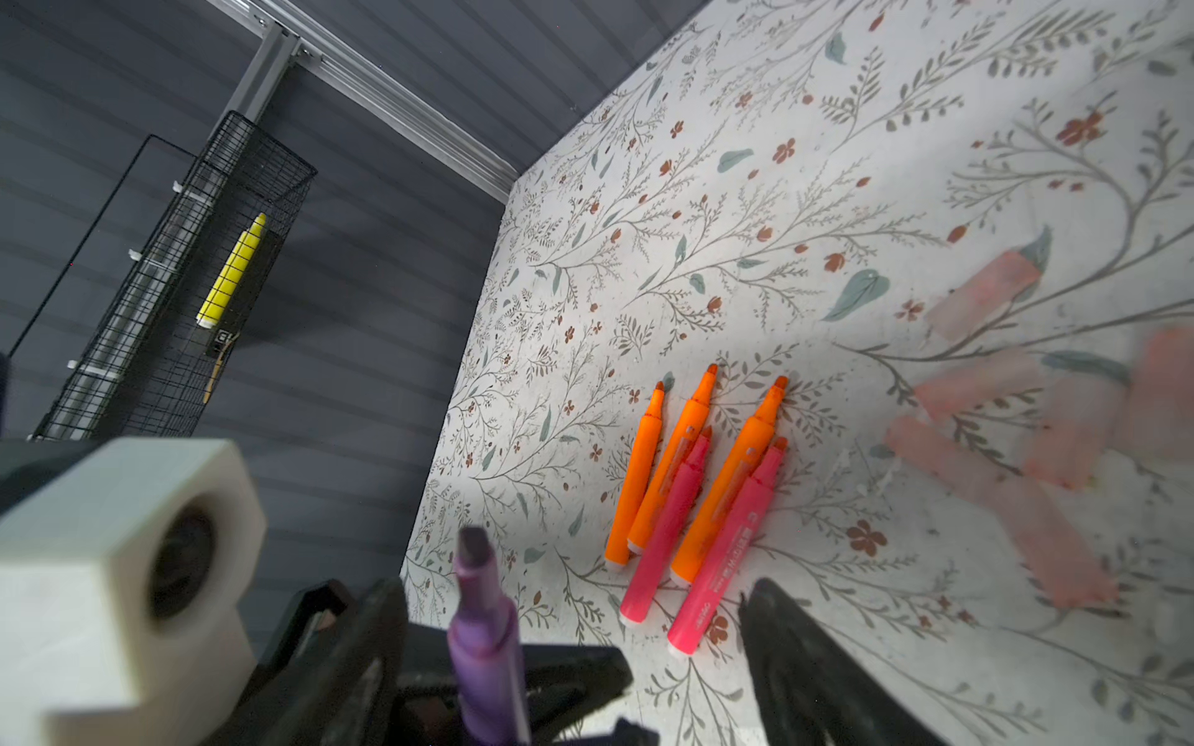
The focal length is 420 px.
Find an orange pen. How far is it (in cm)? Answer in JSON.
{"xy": [694, 413], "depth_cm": 26.2}
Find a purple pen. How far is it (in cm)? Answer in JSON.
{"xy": [482, 630], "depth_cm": 7.4}
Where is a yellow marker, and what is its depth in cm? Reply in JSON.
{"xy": [213, 306], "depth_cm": 41.1}
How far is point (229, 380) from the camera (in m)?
0.53
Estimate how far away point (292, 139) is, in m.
0.60
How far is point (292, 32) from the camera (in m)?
0.60
